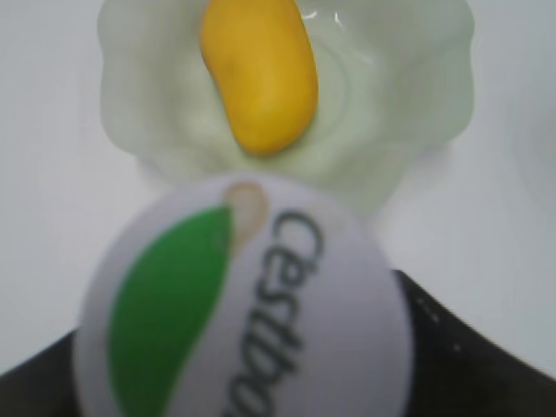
The gap between the jaw tips and the yellow mango is about 0.160 m.
